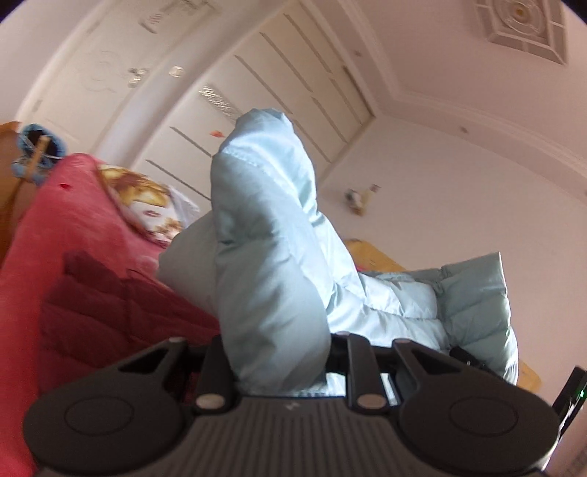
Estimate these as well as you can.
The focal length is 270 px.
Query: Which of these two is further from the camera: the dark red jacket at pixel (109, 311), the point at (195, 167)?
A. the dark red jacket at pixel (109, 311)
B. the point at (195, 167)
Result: B
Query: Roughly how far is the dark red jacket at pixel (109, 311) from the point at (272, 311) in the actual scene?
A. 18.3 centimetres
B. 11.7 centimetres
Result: A
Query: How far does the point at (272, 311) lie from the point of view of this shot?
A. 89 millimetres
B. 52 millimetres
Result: A
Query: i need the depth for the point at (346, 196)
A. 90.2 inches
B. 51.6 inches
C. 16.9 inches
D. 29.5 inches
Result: A
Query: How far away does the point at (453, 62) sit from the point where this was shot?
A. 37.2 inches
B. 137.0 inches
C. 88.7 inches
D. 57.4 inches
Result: D
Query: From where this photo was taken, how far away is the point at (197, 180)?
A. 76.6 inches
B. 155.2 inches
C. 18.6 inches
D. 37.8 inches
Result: A
